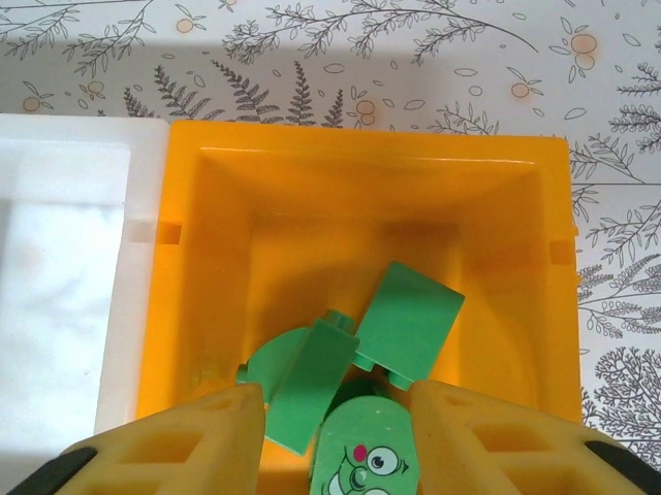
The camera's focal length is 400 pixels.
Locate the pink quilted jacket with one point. I'd need a view that shows the pink quilted jacket, and this one doesn't.
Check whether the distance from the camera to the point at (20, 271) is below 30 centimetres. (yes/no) Yes.
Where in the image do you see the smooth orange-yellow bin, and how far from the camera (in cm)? (356, 139), 11.8 centimetres
